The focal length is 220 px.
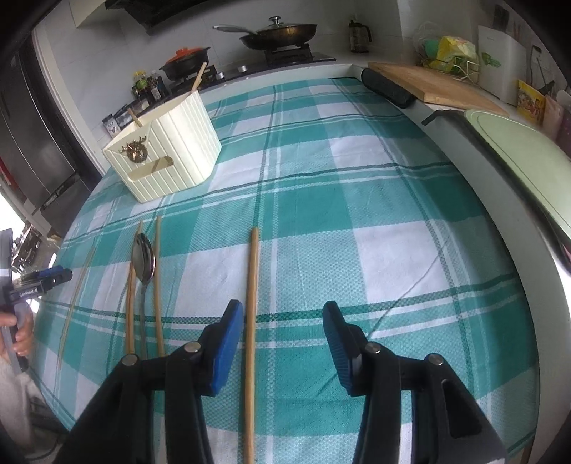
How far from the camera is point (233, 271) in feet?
0.672

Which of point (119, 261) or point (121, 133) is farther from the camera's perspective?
point (121, 133)

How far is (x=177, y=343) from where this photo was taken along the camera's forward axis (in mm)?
172

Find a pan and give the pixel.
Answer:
[281,32]

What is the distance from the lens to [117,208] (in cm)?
35.2

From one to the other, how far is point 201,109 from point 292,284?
0.306 meters

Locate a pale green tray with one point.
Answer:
(521, 150)

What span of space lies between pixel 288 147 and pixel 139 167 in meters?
0.234

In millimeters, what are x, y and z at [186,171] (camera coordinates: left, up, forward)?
(138, 109, 284)

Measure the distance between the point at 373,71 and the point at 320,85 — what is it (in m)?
0.179

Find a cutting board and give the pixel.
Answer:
[435, 85]

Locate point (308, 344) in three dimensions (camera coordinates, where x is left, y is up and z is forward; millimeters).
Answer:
(-20, -73, 152)

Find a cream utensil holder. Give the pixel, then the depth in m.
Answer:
(167, 153), 0.254 m

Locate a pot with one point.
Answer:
(186, 60)

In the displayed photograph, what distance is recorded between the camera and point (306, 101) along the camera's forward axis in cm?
42.5

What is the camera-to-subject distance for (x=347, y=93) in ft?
1.394

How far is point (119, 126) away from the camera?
66.6 cm

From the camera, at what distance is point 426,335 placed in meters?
0.130

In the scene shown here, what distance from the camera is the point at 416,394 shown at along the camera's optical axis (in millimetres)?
59

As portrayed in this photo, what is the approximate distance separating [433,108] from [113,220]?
1.887ft

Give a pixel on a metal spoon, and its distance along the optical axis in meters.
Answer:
[143,257], 0.224 meters

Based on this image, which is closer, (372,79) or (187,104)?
(187,104)

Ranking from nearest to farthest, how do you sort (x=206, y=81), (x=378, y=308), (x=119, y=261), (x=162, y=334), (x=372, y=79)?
(x=378, y=308)
(x=162, y=334)
(x=119, y=261)
(x=372, y=79)
(x=206, y=81)
